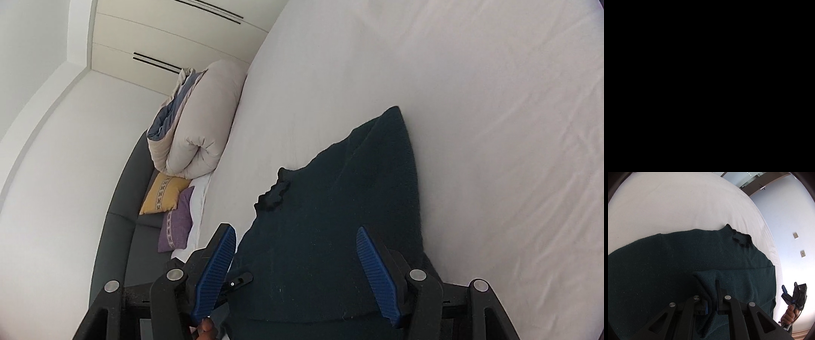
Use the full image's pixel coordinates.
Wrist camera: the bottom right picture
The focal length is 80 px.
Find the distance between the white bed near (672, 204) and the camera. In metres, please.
0.119
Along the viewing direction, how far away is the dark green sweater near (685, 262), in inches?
4.3
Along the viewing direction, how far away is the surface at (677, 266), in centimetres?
10.1
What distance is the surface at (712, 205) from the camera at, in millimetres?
186
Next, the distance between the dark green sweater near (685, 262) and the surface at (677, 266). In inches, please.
0.5
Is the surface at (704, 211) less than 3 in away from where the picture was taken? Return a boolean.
False
